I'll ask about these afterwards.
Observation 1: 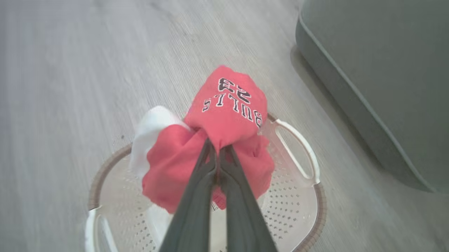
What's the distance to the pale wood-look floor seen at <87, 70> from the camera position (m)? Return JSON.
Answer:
{"answer_m": 0.44}
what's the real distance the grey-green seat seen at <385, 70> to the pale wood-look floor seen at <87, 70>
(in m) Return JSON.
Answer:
{"answer_m": 0.70}
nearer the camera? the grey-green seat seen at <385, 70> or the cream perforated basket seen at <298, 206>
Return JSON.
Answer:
{"answer": "cream perforated basket"}
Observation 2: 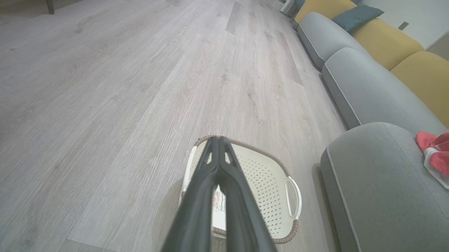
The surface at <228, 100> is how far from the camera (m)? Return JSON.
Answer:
{"answer_m": 0.88}
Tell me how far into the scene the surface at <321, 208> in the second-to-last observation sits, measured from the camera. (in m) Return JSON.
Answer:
{"answer_m": 0.24}
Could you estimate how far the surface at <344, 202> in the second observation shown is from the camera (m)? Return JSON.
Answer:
{"answer_m": 0.57}
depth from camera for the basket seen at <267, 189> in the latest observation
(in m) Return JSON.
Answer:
{"answer_m": 0.54}
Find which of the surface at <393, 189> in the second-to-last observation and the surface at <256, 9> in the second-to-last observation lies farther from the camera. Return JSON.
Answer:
{"answer": "surface at <256, 9> in the second-to-last observation"}
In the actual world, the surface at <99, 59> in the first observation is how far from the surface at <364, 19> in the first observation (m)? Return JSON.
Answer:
{"answer_m": 0.64}
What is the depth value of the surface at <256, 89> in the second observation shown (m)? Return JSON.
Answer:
{"answer_m": 1.07}
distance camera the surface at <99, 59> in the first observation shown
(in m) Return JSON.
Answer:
{"answer_m": 0.46}
